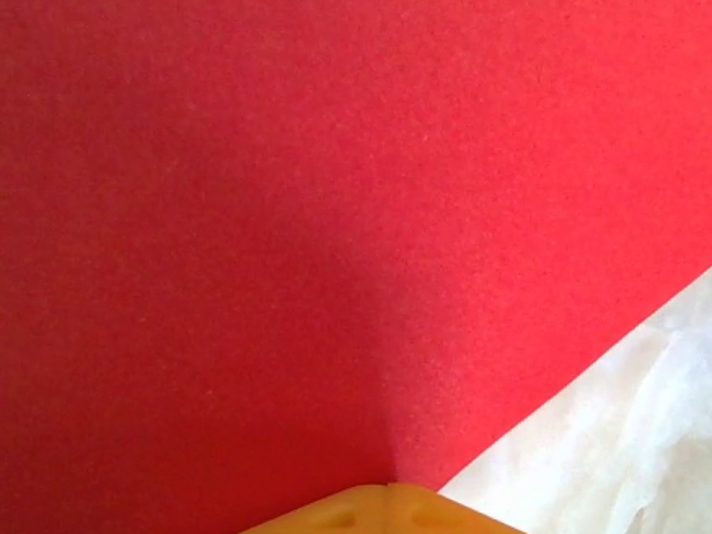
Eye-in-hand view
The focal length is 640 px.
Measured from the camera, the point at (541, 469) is 4.4 inches away.
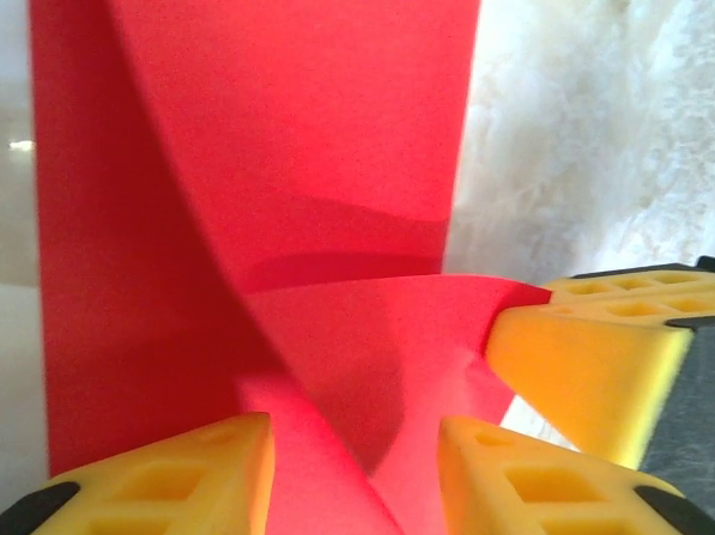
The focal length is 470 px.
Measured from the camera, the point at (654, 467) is 3.3 inches away.
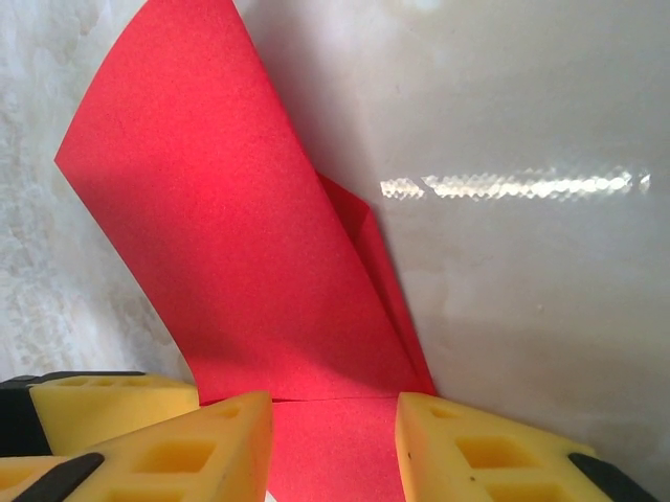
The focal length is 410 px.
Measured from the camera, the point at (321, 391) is 4.1 inches away.
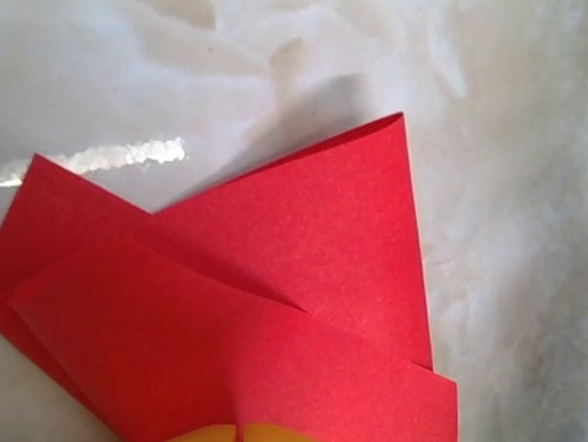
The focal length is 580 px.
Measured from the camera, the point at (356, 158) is 3.9 inches away.
